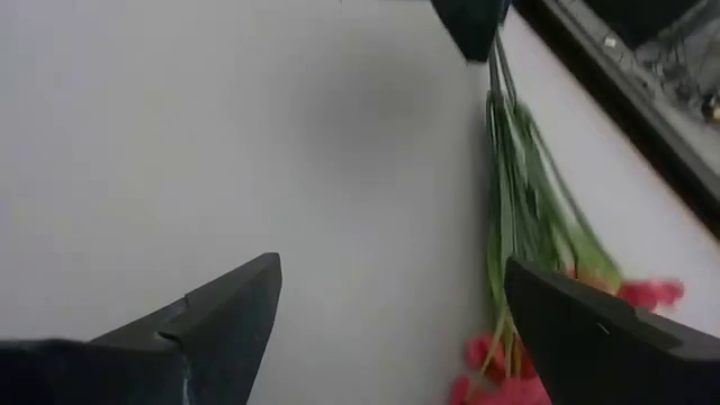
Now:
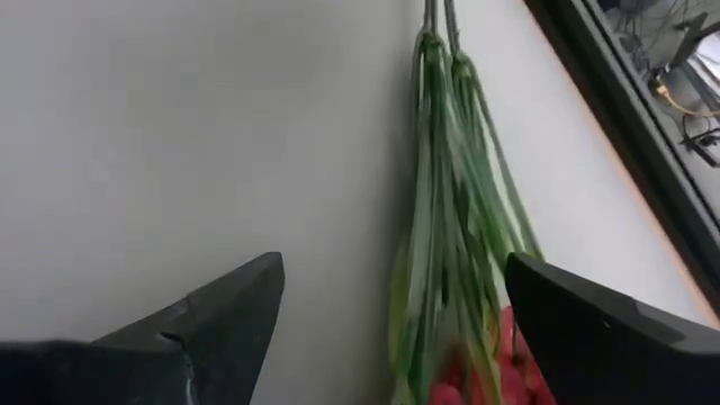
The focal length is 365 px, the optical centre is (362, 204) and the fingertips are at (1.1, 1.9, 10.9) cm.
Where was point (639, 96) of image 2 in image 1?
[662, 120]
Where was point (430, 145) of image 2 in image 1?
[505, 162]
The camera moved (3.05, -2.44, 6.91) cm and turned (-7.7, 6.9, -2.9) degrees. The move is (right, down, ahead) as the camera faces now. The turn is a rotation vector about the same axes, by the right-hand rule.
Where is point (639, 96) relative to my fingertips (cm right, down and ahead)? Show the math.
Same point in image 1: (662, 120)
Lens distortion: small
With the camera's turn undone = (662, 120) rotated by (7.7, -6.9, 2.9) degrees = (608, 90)
Shift in x = 608 - 639 = -31 px
Pixels from centre = 608 - 362 = 246 px
Depth = (focal length · move right - pixels from centre · move ahead) / shift = (365 · 3.05 - 246 · 6.91) / (-31) = (1113.25 - 1699.86) / (-31) = -586.61 / (-31) = 18.9 cm
Right of the camera ≈ 14.6 cm
Down from the camera ≈ -5.7 cm
From the fingertips = (right, down, depth) - fingertips = (14.6, -5.7, 18.9) - (1.1, 1.9, 10.9) = (13.5, -7.6, 8.0) cm
Between the fingers? no
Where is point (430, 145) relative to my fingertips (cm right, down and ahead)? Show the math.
Same point in image 1: (505, 162)
Lens distortion: small
With the camera's turn undone = (505, 162) rotated by (7.7, -6.9, 2.9) degrees = (462, 120)
Shift in x = 462 - 430 = 32 px
Pixels from centre = 462 - 362 = 100 px
Depth = (focal length · move right - pixels from centre · move ahead) / shift = (365 · 3.05 - 100 · 6.91) / 32 = (1113.25 - 691) / 32 = 422.25 / 32 = 13.2 cm
Right of the camera = (x - centre x) · depth / focal length = (430 - 362) · 13.2 / 365 = 2.5 cm
Down from the camera = (y - centre y) · depth / focal length = (145 - 204) · 13.2 / 365 = -2.1 cm
From the fingertips = (right, down, depth) - fingertips = (2.5, -2.1, 13.2) - (1.1, 1.9, 10.9) = (1.4, -4.0, 2.3) cm
Between the fingers? no
